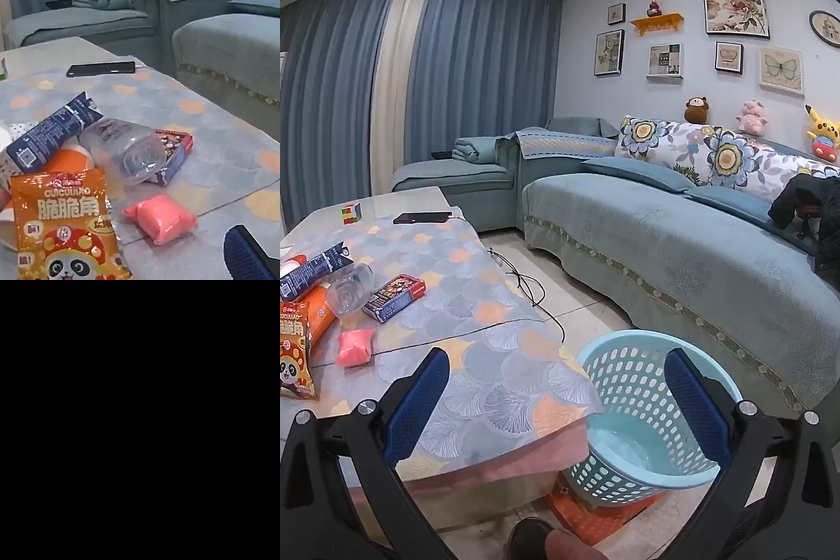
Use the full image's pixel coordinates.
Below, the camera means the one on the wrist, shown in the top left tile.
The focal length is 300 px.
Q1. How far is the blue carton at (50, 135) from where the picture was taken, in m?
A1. 0.288 metres

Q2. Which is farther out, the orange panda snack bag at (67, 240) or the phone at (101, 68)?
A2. the phone

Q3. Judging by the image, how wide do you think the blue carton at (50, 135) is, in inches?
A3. 1.3 inches

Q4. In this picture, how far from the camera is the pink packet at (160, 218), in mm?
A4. 249 millimetres

